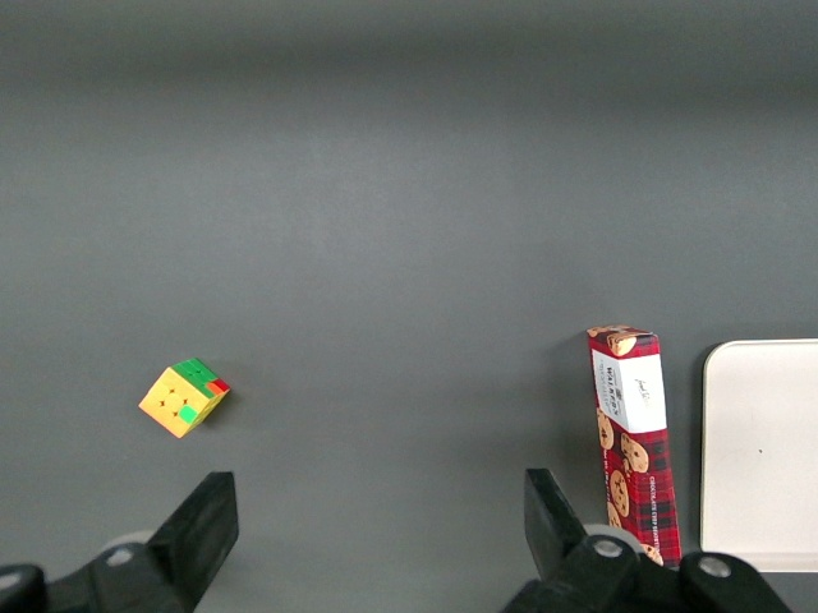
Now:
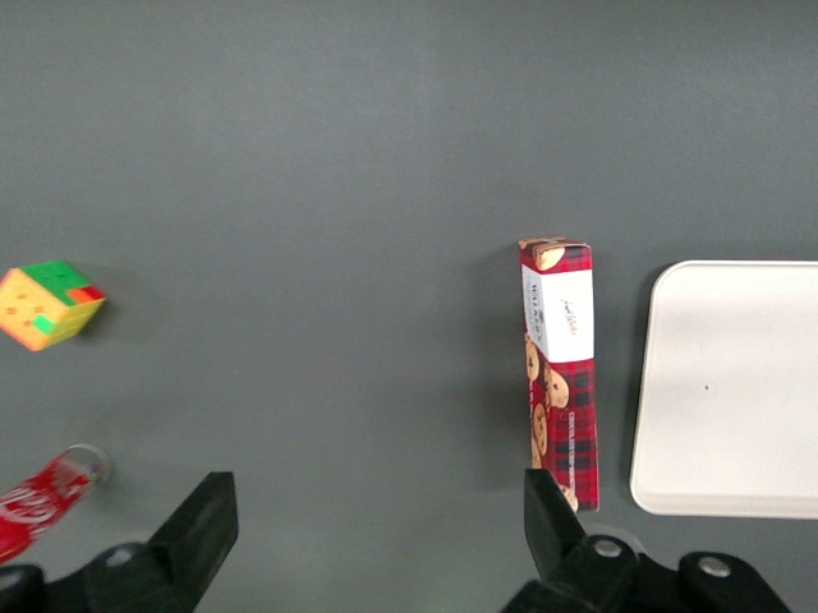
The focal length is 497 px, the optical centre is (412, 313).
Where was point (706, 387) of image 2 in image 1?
[760, 451]
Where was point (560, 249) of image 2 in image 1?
[632, 338]
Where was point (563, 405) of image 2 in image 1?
[644, 470]
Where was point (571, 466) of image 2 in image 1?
[655, 526]
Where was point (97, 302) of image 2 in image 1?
[224, 393]
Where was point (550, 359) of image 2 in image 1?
[629, 430]
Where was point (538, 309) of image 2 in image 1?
[615, 388]
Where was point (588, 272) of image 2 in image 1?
[656, 356]
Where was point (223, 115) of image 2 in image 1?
[338, 236]
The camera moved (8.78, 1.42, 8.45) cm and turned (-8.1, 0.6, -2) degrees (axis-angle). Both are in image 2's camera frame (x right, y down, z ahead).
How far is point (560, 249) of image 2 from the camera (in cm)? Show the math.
In image 1: (632, 338)
Lens distortion: small
Corrected for the turn = (632, 338) rotated by (8.1, -0.6, 2) degrees = (626, 275)
Shift in x = 626 − 560 = 66 px
Pixels from centre = 626 − 412 = 214 px
Depth = (focal length × move right − pixels from centre × move ahead) / shift = (497 × 8.78 − 214 × 8.45) / 66 = (4363.66 − 1808.3) / 66 = 2555.36 / 66 = 38.7 cm
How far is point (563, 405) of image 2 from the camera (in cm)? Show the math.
In image 1: (644, 470)
Lens distortion: small
Corrected for the turn = (644, 470) rotated by (8.1, -0.6, 2) degrees = (626, 403)
Shift in x = 626 − 563 = 63 px
Pixels from centre = 626 − 412 = 214 px
Depth = (focal length × move right − pixels from centre × move ahead) / shift = (497 × 8.78 − 214 × 8.45) / 63 = (4363.66 − 1808.3) / 63 = 2555.36 / 63 = 40.6 cm
